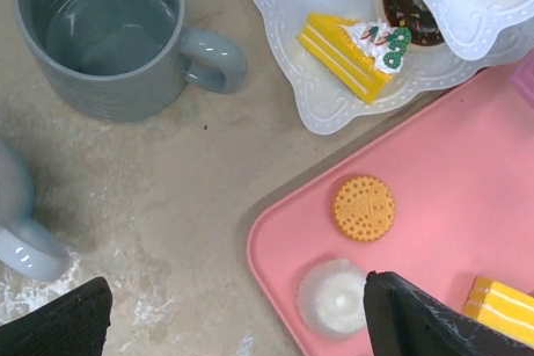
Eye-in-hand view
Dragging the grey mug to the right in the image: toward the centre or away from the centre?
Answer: toward the centre
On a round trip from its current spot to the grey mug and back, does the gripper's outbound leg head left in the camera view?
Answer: yes
